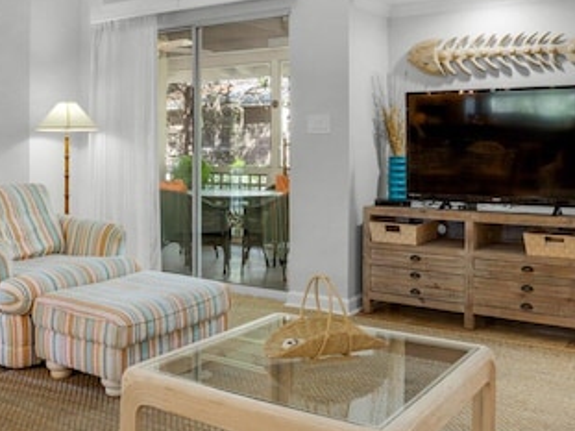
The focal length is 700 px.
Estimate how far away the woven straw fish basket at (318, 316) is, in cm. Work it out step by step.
Edge pixels: (266, 343), (384, 343)
Physical size ≈ 38.1 cm
Apparent size = 384 − 266 = 118 px
Distance from the camera = focal length × physical size ÷ apparent size = 700 × 38.1 ÷ 118 = 226.0 cm
